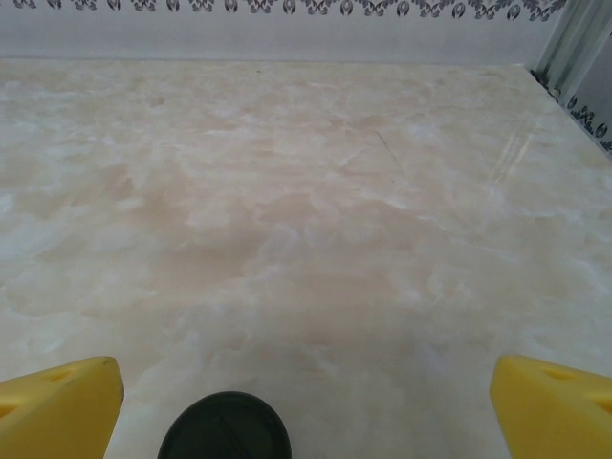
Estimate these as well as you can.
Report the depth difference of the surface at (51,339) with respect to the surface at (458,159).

approximately -10.8 cm

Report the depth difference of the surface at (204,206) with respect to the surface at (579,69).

approximately -16.2 cm

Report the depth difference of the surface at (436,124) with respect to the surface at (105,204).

approximately 7.6 cm

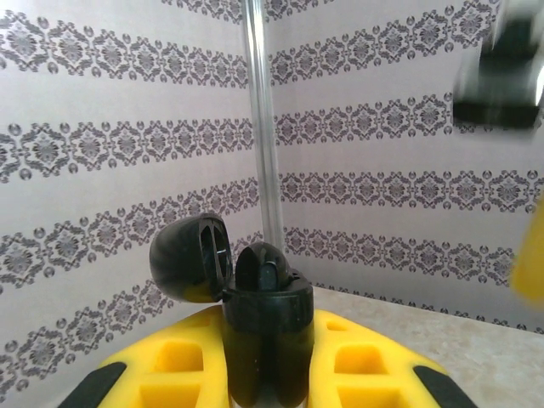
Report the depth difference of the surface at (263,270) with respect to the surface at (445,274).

approximately -55.5 cm

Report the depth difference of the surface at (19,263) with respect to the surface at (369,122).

approximately -22.6 cm

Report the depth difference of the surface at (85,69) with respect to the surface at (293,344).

approximately 41.0 cm

